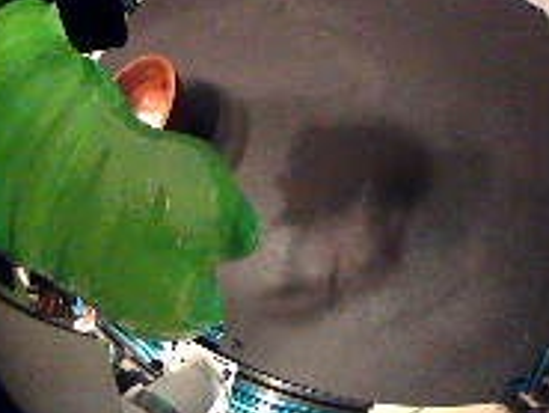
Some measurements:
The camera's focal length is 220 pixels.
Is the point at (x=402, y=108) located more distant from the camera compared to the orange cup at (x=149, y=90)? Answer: no
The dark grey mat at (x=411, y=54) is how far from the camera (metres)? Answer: 0.256 m
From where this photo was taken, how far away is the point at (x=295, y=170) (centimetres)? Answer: 28.6 cm
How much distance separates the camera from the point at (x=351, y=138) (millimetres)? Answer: 270 mm
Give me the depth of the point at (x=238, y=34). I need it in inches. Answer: 13.8 in
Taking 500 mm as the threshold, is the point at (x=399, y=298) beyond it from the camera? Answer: no
